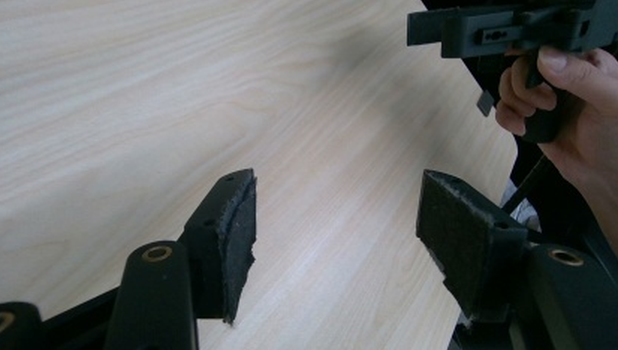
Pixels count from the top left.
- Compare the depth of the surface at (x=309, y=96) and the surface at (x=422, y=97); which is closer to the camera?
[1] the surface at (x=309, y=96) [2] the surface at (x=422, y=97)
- [1] the surface at (x=309, y=96)
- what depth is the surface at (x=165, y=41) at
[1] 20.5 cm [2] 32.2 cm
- [1] 20.5 cm
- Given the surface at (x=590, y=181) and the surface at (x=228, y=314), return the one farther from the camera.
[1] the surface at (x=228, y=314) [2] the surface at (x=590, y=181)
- [2] the surface at (x=590, y=181)
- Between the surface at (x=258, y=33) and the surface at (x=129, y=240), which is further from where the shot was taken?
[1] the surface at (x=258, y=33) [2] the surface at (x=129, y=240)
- [1] the surface at (x=258, y=33)
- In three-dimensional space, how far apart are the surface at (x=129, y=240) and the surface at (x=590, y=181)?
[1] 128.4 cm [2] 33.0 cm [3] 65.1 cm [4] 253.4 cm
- [2] 33.0 cm
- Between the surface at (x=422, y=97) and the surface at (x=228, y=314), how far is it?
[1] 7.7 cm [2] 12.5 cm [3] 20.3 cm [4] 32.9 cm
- [4] 32.9 cm
